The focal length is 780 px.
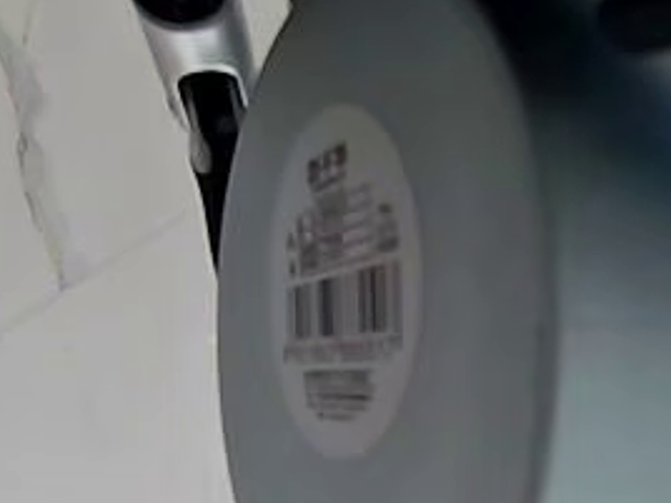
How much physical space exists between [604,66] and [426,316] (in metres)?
0.028

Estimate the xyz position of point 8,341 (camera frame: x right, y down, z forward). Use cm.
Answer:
(-23.9, 7.1, 62.4)

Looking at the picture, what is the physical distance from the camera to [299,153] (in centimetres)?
9.8

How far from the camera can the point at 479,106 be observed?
69 mm

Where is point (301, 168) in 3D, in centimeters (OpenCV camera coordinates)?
(-0.4, -0.9, 9.7)

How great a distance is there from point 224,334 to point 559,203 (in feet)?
0.217

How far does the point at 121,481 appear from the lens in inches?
24.48

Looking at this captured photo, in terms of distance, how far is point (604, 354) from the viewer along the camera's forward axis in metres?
0.062

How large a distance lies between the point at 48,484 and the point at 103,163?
260mm

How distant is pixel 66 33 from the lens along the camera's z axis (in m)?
0.712

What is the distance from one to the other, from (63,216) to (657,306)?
2.131 ft

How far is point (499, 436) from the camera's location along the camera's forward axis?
0.066 metres

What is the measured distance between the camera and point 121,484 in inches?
24.45

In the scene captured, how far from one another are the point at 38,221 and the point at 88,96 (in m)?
0.115

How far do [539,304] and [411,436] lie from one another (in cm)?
2.2

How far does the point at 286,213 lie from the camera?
0.329 ft

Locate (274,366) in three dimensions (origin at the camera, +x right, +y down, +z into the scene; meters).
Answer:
(-0.008, 0.015, 0.102)

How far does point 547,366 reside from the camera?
0.205ft
